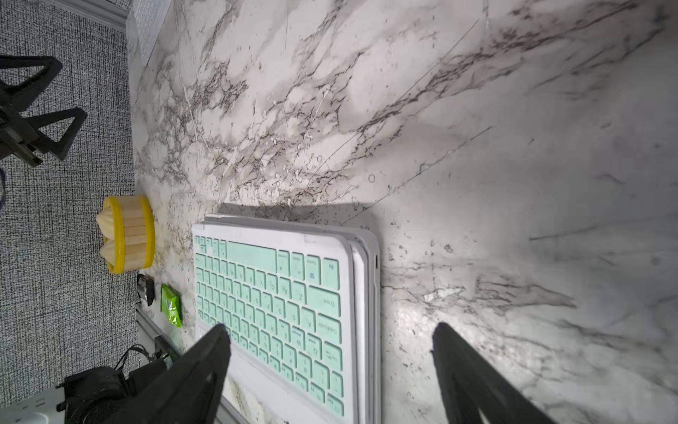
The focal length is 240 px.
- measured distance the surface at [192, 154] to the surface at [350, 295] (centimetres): 36.2
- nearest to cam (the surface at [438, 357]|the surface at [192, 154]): surface at [438, 357]
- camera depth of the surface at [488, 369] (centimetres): 6.9
